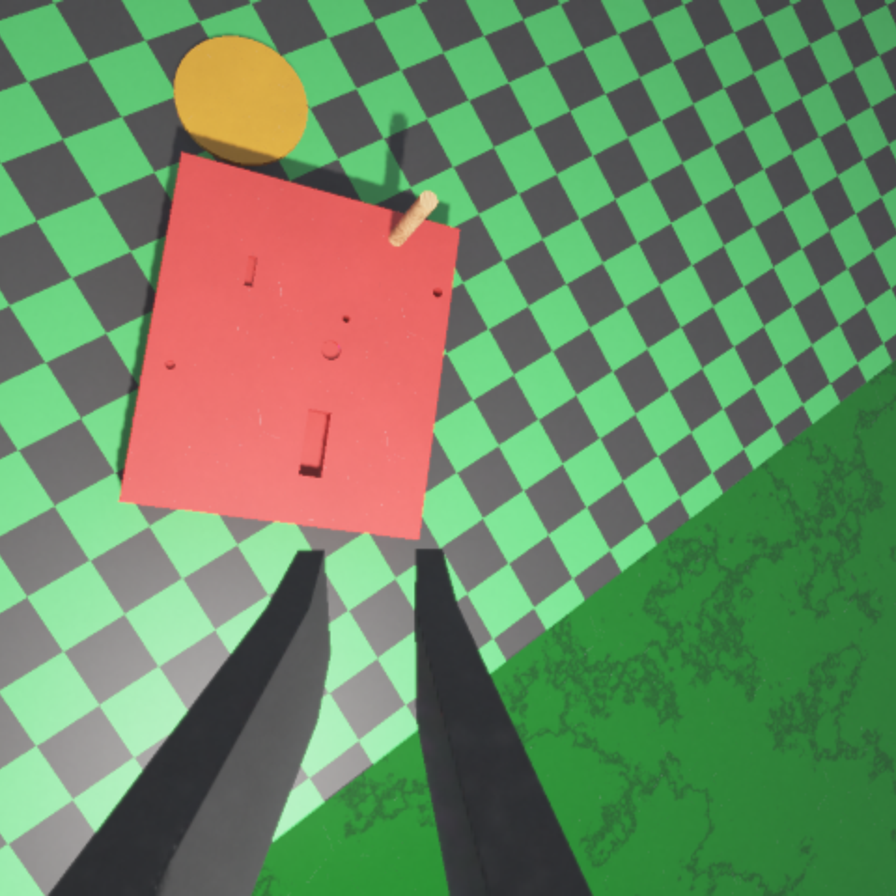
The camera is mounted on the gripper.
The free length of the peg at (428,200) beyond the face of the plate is 2.5 inches.
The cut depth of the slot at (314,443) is 0.5 inches.
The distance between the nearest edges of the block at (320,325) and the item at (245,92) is 0.7 inches.
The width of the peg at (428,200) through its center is 0.4 inches.
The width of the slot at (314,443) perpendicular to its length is 0.6 inches.
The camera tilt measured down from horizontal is 69°.
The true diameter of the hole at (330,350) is 0.5 inches.
